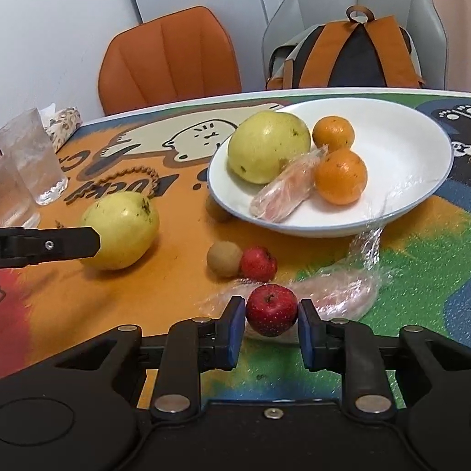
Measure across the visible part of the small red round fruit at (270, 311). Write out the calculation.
Real size: about 2.1 cm
Edge pixels: (269, 336), (273, 284)
Size in the image = sqrt((273 - 269)^2 + (336 - 284)^2) = 52 px
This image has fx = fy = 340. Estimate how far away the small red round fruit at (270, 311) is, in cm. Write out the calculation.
Depth = focal length * real size / size in the image = 340 * 2.1 / 52 = 13.7 cm
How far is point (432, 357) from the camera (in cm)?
7.2
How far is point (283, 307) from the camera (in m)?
0.130
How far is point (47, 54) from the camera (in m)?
0.768
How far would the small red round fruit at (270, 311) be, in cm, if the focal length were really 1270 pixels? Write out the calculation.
Depth = focal length * real size / size in the image = 1270 * 2.1 / 52 = 51.3 cm
